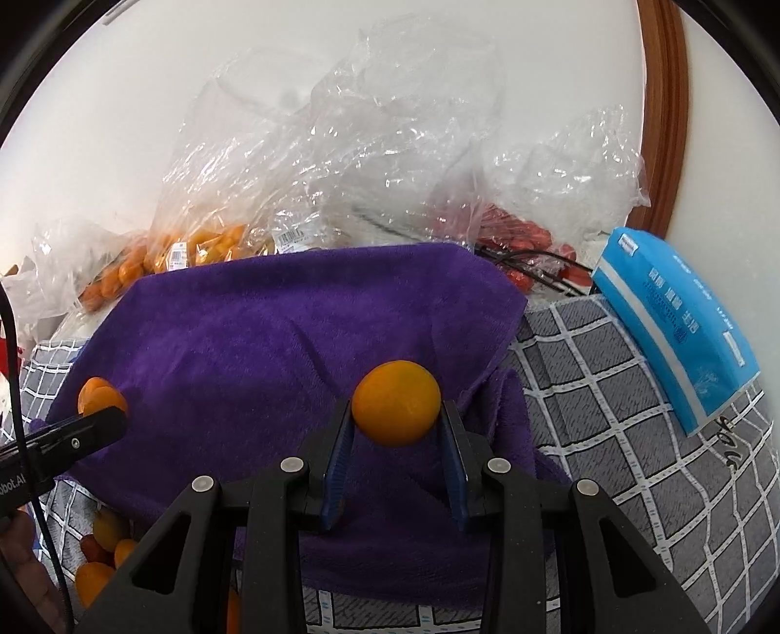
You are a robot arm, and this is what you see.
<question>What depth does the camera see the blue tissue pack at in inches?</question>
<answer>6 inches</answer>
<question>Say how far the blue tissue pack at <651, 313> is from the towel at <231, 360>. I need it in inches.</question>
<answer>12 inches</answer>
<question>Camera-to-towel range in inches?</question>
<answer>7 inches</answer>
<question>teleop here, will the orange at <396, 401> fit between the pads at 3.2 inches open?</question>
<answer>Yes</answer>
